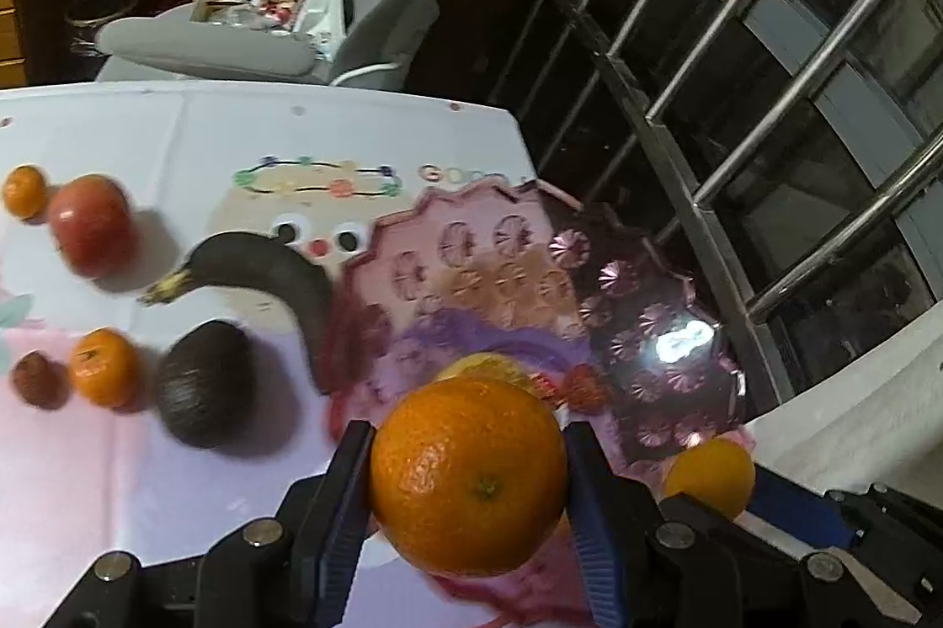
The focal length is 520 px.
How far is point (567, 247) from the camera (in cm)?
36.5
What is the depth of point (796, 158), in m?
0.360
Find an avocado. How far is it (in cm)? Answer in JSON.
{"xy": [205, 379], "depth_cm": 23.2}
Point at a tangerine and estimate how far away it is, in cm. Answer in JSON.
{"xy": [466, 458], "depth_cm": 9.7}
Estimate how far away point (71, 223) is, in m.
0.241
